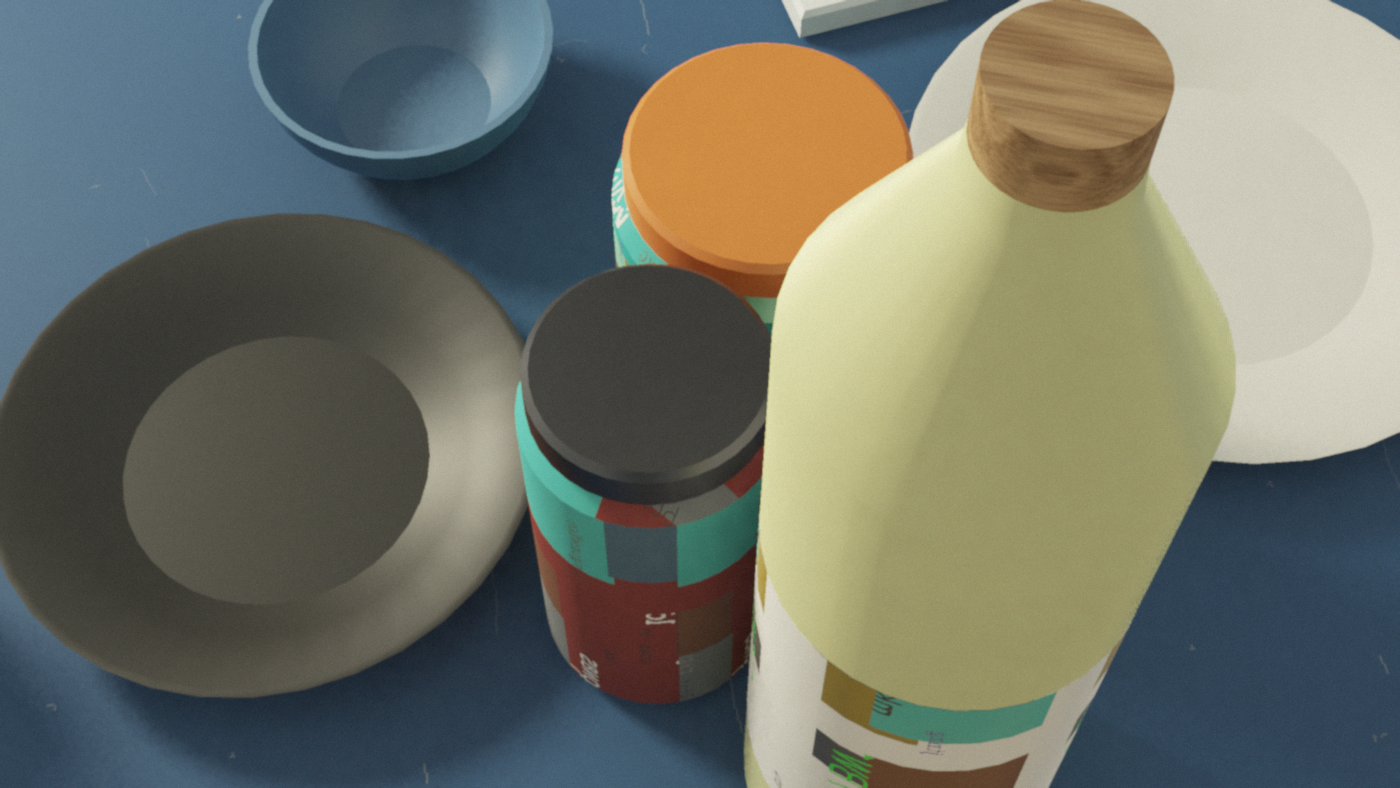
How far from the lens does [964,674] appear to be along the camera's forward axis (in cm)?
38.0

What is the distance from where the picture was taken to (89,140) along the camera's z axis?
67.1cm

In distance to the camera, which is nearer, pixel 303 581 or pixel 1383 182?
pixel 303 581

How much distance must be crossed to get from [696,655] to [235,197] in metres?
0.25

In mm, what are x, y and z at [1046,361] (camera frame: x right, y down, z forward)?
(58, -5, 310)

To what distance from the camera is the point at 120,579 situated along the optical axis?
0.57 metres

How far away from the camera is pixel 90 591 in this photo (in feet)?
1.85

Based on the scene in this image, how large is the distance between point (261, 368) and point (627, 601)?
7.42 inches

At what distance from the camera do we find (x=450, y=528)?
1.899ft

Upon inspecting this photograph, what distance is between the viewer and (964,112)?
0.66m

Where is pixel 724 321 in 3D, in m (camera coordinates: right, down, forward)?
(0.006, -0.018, 0.461)

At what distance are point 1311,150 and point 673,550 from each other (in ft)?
1.07

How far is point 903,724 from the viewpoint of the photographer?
409mm

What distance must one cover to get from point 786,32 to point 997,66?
16.59 inches

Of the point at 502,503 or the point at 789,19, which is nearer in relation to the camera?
the point at 502,503

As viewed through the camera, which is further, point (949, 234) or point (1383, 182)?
point (1383, 182)

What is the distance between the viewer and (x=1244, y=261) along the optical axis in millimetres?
640
